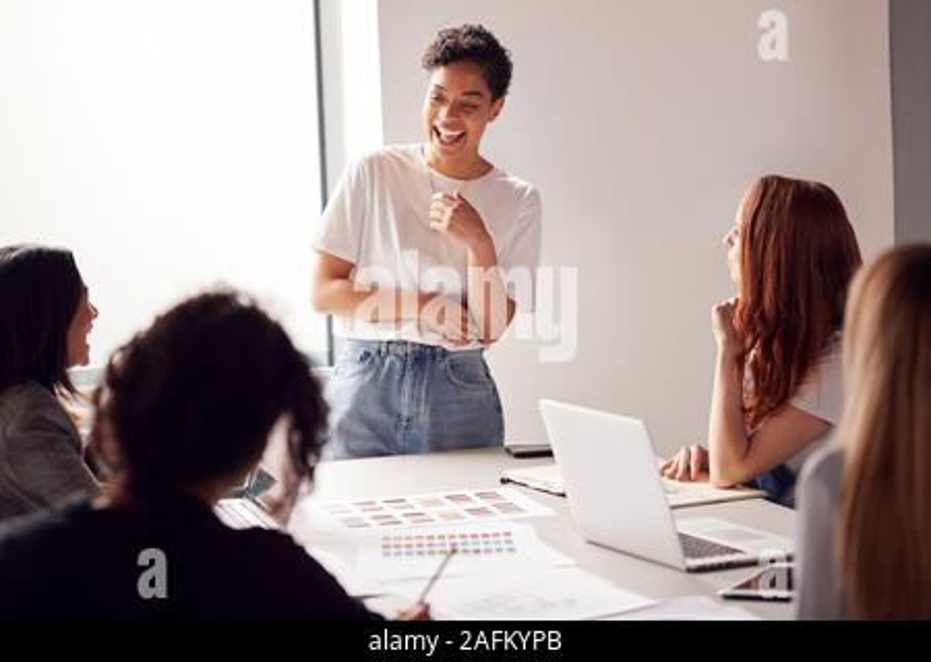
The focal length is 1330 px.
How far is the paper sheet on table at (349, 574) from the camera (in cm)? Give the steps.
Opposite edges: (307, 547), (376, 598)
True span ≈ 12.7 cm
Apparent span = √((376 - 307)² + (598 - 547)²) = 86 px
Depth = focal length · true span / apparent span = 1330 · 12.7 / 86 = 196.4 cm
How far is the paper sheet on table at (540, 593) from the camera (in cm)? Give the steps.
Opposite edges: (427, 601), (655, 601)
True span ≈ 31.8 cm
Apparent span = 655 - 427 = 228 px
Depth = focal length · true span / apparent span = 1330 · 31.8 / 228 = 185.5 cm
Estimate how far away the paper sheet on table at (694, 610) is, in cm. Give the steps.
Opposite edges: (611, 616), (759, 616)
True span ≈ 19.8 cm
Apparent span = 759 - 611 = 148 px
Depth = focal length · true span / apparent span = 1330 · 19.8 / 148 = 177.9 cm
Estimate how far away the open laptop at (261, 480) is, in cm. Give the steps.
Opposite edges: (281, 422), (279, 529)
True span ≈ 20.1 cm
Apparent span = √((281 - 279)² + (529 - 422)²) = 107 px
Depth = focal length · true span / apparent span = 1330 · 20.1 / 107 = 249.8 cm
